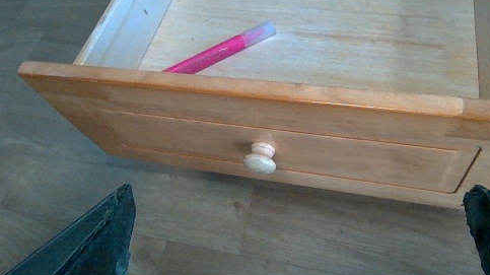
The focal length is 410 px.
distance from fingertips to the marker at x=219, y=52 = 330mm
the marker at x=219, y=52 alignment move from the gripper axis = left: 51mm, down: 92mm
